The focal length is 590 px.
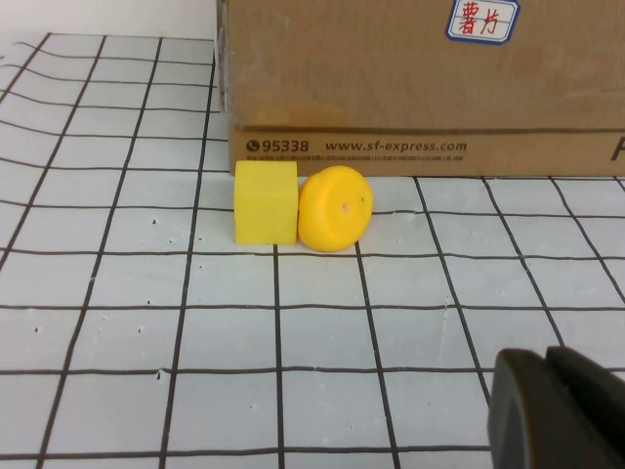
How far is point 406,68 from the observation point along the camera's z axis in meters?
0.34

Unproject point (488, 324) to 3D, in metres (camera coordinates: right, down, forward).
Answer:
(0.094, 0.043, 0.309)

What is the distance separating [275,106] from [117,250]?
0.411 ft

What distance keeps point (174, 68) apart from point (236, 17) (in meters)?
0.21

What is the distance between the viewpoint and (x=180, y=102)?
0.47 m

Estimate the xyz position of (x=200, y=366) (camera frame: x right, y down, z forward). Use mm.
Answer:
(-51, 59, 279)

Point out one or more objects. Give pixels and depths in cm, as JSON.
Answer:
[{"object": "yellow cube", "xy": [267, 203], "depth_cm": 32.6}]

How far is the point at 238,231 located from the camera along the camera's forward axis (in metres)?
0.34

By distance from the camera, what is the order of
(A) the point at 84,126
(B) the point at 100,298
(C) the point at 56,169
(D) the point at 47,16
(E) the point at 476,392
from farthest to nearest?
(D) the point at 47,16 > (A) the point at 84,126 > (C) the point at 56,169 > (B) the point at 100,298 > (E) the point at 476,392

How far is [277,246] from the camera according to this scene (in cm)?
34.6

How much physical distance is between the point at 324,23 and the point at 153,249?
15.7 cm

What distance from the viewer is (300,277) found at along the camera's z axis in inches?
12.89

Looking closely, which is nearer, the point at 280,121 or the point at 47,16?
the point at 280,121

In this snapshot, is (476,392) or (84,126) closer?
(476,392)

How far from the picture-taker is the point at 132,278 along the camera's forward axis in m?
0.32

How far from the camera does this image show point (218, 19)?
33.9cm

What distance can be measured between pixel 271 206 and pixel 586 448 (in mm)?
263

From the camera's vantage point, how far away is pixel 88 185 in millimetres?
379
